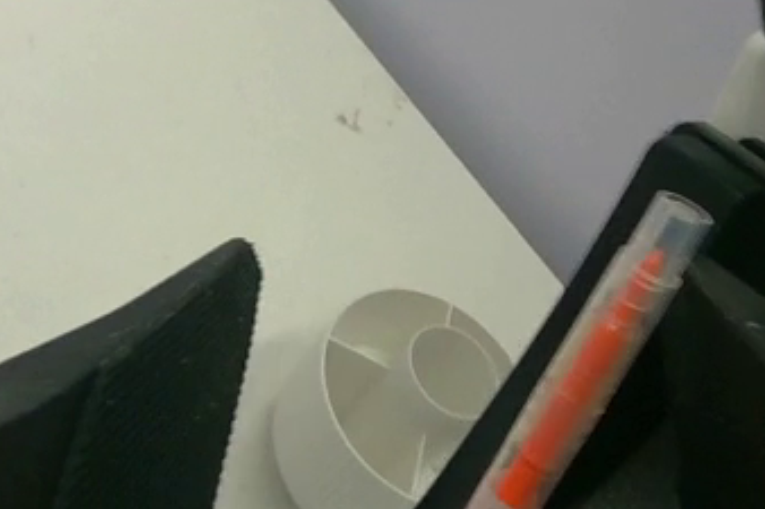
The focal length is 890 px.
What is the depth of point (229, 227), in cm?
65.3
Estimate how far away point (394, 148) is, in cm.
82.9
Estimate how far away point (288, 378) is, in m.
0.548
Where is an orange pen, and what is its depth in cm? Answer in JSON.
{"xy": [576, 401], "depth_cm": 13.7}
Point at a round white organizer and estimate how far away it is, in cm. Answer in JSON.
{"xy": [324, 458], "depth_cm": 48.9}
